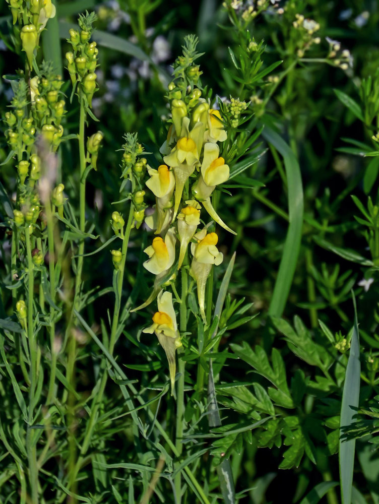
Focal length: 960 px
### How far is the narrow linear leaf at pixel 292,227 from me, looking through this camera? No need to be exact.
373 mm

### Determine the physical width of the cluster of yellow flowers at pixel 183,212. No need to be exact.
25 mm

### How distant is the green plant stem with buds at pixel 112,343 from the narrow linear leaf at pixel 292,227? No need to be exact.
98 mm

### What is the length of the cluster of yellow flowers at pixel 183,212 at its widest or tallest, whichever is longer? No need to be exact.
87 mm

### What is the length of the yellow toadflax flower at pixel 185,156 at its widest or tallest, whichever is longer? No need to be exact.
30 mm

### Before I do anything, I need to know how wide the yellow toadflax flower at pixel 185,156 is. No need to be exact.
10 mm

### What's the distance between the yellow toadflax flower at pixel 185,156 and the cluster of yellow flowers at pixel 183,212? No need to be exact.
16 mm

